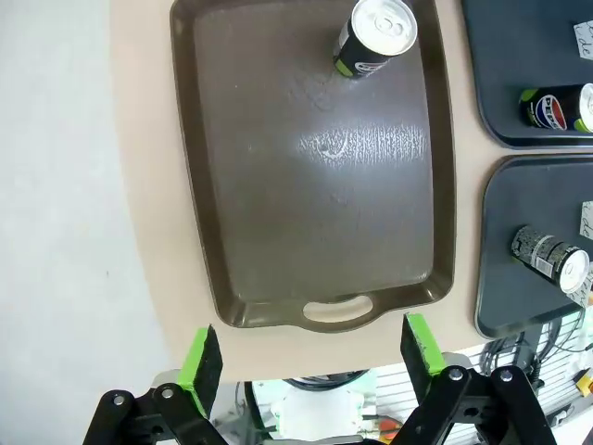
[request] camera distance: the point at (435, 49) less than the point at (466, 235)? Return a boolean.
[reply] true
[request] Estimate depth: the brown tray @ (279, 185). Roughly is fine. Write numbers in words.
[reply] thirty-six centimetres
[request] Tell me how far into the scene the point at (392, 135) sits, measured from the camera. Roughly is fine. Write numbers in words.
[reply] thirty-five centimetres
